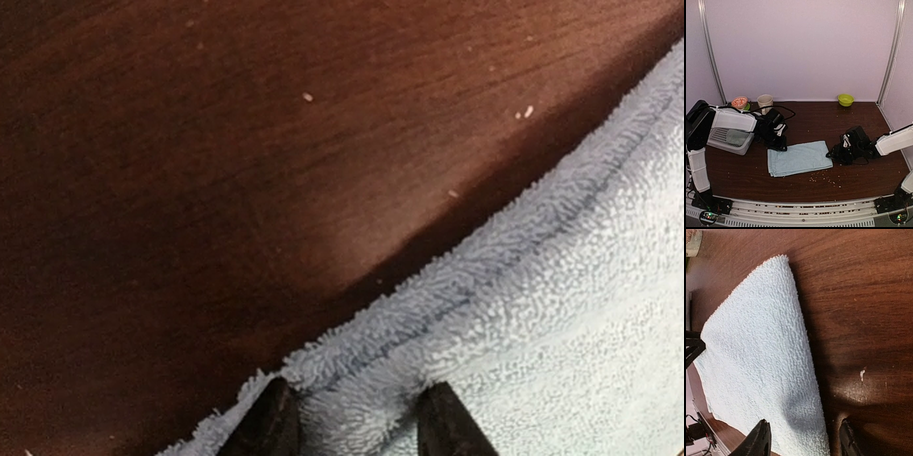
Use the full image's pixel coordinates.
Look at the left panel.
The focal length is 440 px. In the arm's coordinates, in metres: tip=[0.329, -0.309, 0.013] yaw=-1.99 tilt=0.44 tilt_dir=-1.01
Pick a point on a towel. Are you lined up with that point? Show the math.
Towel: pixel (579, 288)
Spot straight below the gripper: (356, 398)
Error right in the picture ~ 0.057 m
Error up in the picture ~ 0.021 m
Picture right, in the arm's axes = (cos(yaw), sin(yaw)) = (cos(-1.99), sin(-1.99)) = (-0.407, -0.913)
Picture up, in the arm's axes = (-sin(yaw), cos(yaw)) = (0.913, -0.407)
Move = error right * picture right + error up * picture up = 0.057 * (-0.407, -0.913) + 0.021 * (0.913, -0.407) = (-0.004, -0.061) m
Goal = tip + move = (0.329, -0.309) + (-0.004, -0.061) = (0.325, -0.370) m
Length of the move = sqrt((-0.004)**2 + (-0.061)**2) = 0.061 m
Lined up (within 0.02 m)? 0.061 >= 0.02, so no
